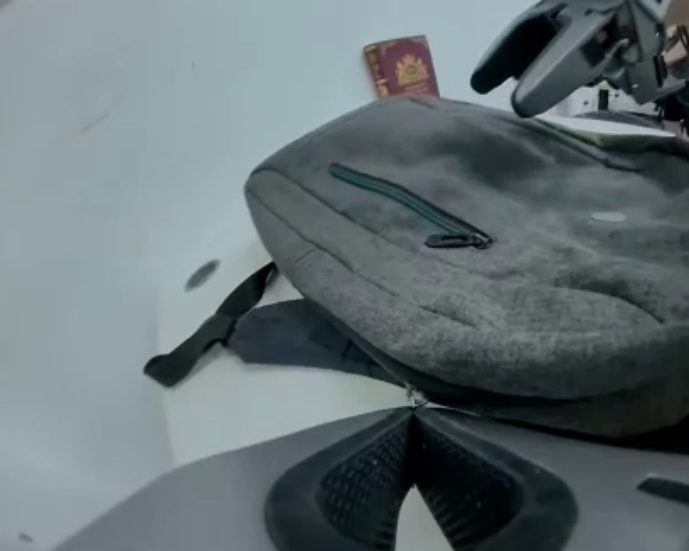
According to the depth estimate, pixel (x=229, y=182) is 44.5 centimetres from the camera.
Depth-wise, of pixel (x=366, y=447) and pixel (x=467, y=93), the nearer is pixel (x=366, y=447).
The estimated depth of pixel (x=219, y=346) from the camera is 23.4 centimetres.
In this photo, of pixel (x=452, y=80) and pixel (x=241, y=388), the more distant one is pixel (x=452, y=80).
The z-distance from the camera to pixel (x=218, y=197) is 44.3 centimetres.
